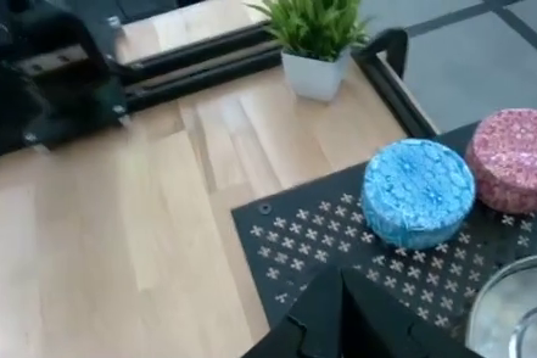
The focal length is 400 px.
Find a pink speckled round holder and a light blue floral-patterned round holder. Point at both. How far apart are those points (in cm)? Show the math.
Pink speckled round holder: at (524, 158), depth ≈ 22.6 cm
Light blue floral-patterned round holder: at (418, 193), depth ≈ 22.0 cm
Difference in the image plane ≈ 6.6 cm
Depth difference = 22.6 - 22.0 = 0.6 cm
Total distance = √(difference in the image plane² + depth difference²) = √(6.6² + 0.6²) = 6.6 cm
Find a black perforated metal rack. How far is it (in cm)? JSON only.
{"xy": [308, 249], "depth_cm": 25.0}
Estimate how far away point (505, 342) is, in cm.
13.6
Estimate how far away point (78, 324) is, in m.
0.376
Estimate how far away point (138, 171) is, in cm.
46.4
